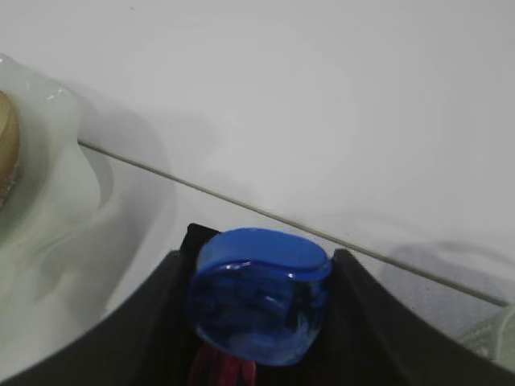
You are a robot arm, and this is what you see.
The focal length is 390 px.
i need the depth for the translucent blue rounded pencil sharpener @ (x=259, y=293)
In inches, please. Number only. 4.1
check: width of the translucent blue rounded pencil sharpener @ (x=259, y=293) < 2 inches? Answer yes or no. yes
